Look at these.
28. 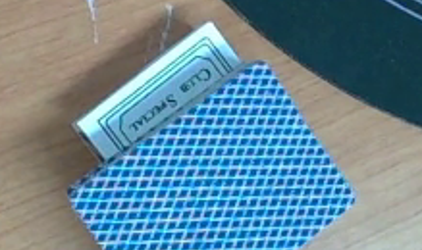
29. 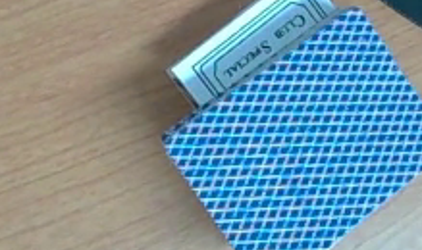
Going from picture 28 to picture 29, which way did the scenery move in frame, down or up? up
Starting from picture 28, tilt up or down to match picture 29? down
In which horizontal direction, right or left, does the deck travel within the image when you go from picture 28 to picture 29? right
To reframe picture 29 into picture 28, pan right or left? right
